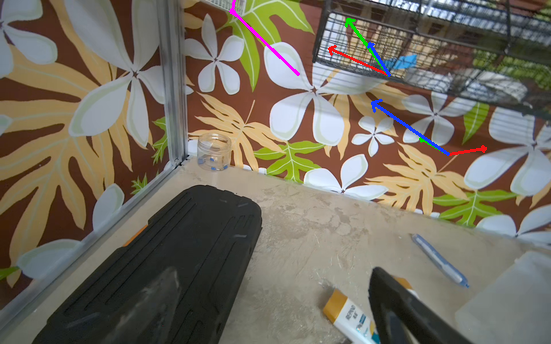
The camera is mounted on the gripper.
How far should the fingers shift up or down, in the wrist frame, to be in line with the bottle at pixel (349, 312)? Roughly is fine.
185 millimeters down.
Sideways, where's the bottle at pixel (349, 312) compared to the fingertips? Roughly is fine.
99 millimeters right.
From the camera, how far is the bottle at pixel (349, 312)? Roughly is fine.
~255 millimeters.
